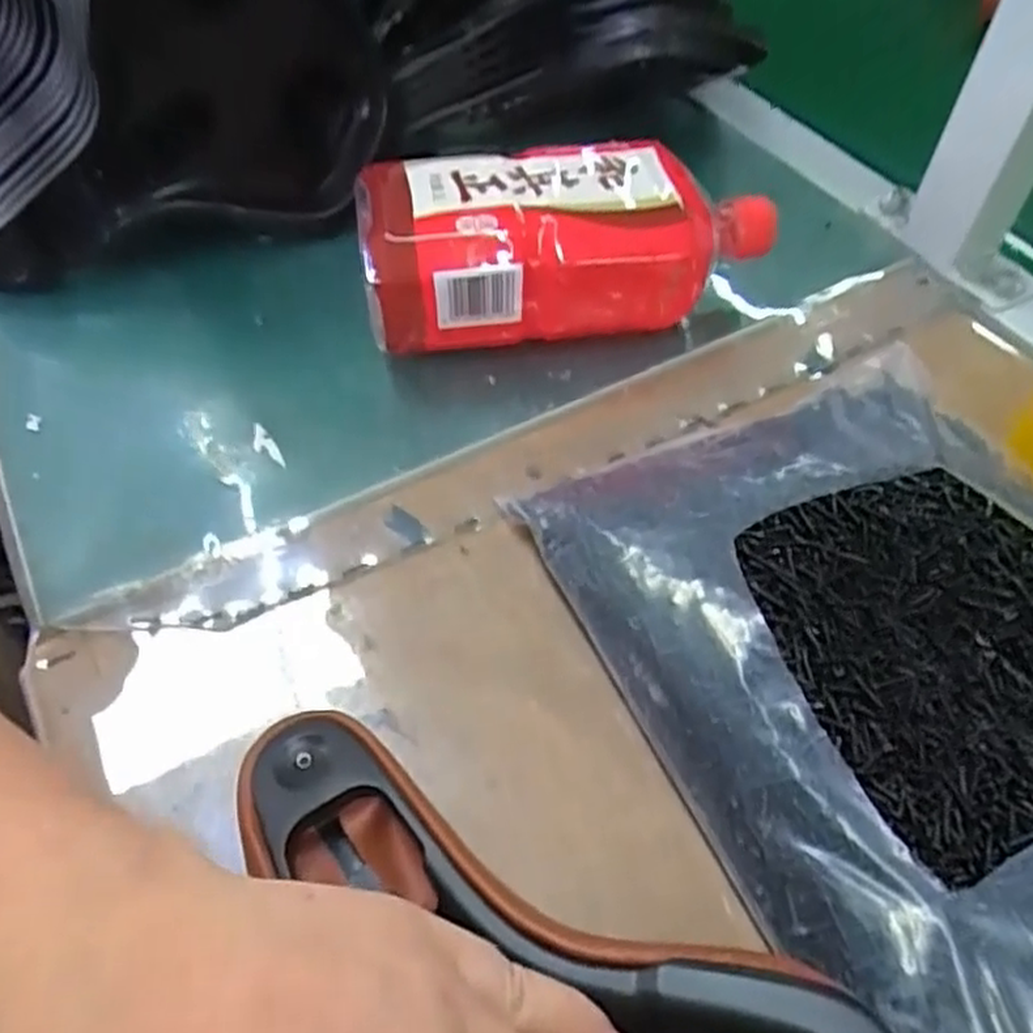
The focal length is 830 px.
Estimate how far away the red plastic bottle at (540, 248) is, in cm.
41.9
